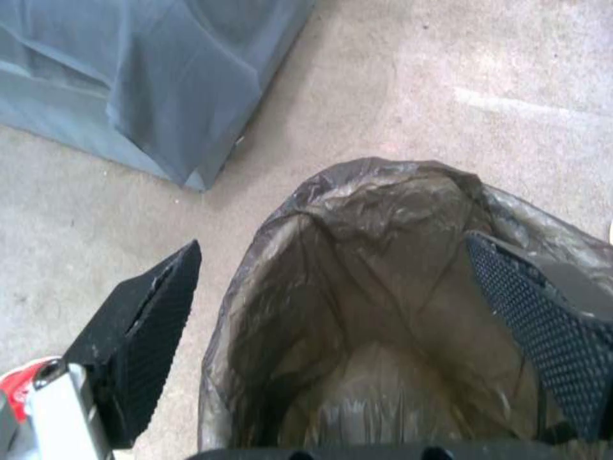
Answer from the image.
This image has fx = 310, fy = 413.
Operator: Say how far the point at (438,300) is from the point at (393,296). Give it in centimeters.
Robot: 4.3
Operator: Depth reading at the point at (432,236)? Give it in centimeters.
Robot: 25.5
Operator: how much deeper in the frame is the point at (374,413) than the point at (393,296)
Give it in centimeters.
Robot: 9.4
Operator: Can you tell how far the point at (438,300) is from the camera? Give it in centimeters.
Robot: 30.2
